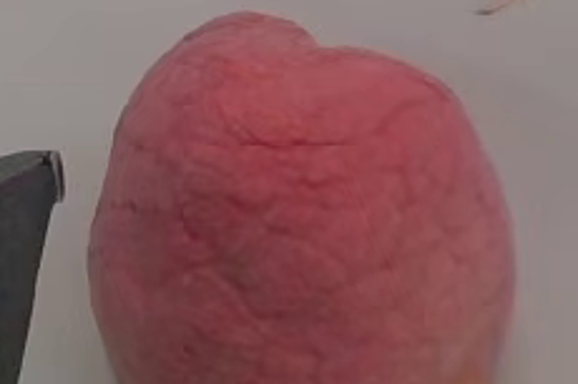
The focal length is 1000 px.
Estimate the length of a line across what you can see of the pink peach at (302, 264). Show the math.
True span: about 5.8 cm
Edge pixels: (98, 201), (506, 328)
Span in pixels = sqrt((506 - 98)^2 + (328 - 201)^2) = 427 px
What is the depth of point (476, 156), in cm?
13.7
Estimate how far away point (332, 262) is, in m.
0.118
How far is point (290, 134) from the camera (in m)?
0.120
